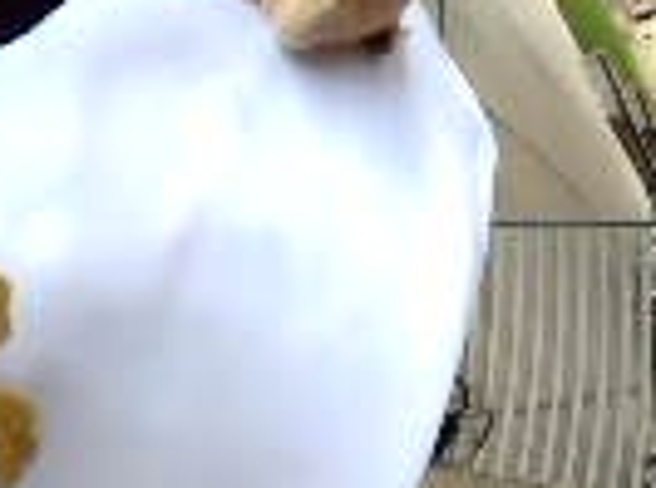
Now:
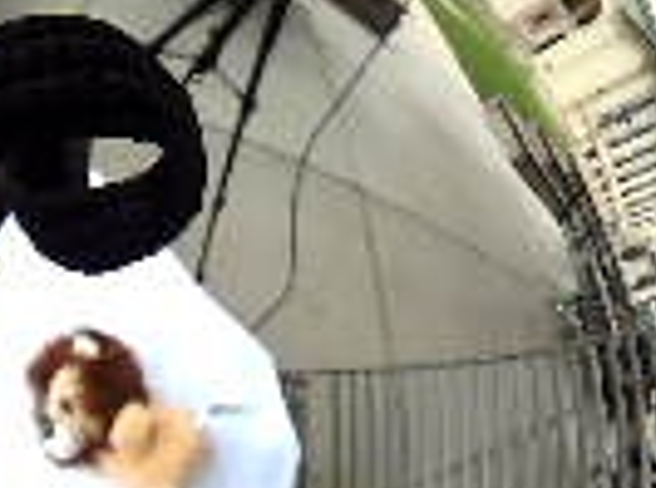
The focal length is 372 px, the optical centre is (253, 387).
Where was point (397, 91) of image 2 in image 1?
[499, 18]
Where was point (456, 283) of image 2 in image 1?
[552, 216]
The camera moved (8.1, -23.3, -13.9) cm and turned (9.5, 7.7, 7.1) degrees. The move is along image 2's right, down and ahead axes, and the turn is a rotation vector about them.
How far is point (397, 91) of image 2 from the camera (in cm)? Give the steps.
Match in image 1: (499, 18)
Lens distortion: too large to triangulate
Depth by eye ≈ 271.2 cm
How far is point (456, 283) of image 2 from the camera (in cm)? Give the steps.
Match in image 1: (552, 216)
Lens distortion: too large to triangulate
Depth by eye ≈ 235.6 cm
